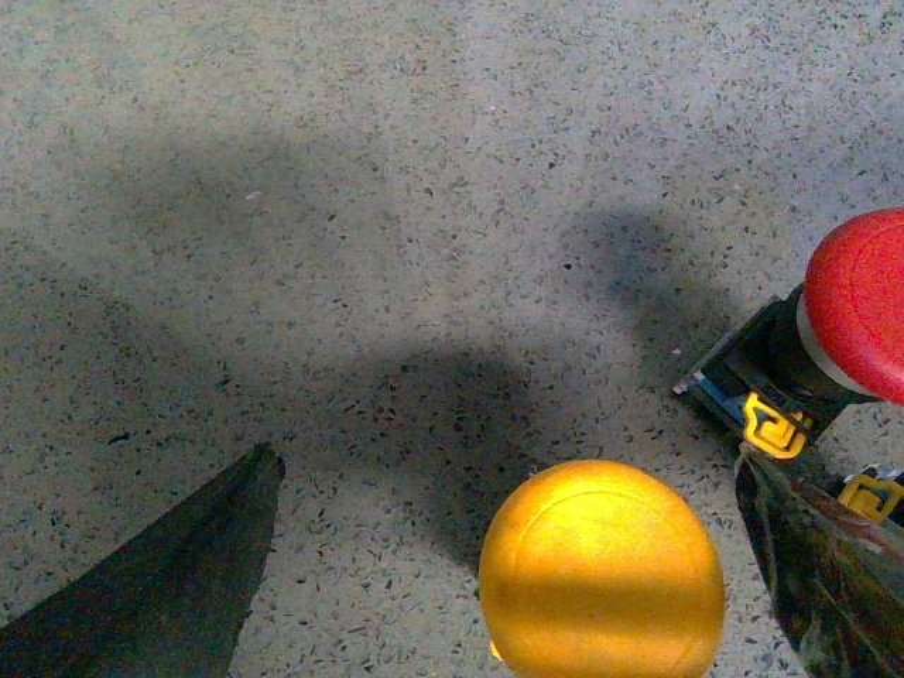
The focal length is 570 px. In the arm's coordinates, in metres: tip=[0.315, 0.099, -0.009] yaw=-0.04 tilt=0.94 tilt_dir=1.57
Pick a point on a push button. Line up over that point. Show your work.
Push button: at (602, 565)
Where the gripper would land: (489, 514)
Error right in the image ≈ 0.014 m
Error up in the image ≈ -0.016 m
Image right, in the arm's axes = (cos(yaw), sin(yaw)) = (cos(-0.04), sin(-0.04)) = (0.999, -0.040)
Image up, in the arm's axes = (-sin(yaw), cos(yaw)) = (0.040, 0.999)
Move = error right × image right + error up × image up = 0.014 × (0.999, -0.040) + (-0.016) × (0.040, 0.999) = (0.013, -0.017) m
Goal = tip + move = (0.315, 0.099) + (0.013, -0.017) = (0.328, 0.082) m
Length of the move = √(0.013² + (-0.017)²) = 0.021 m
Lined up before moving (within 0.02 m)? 0.021 ≥ 0.02, so no
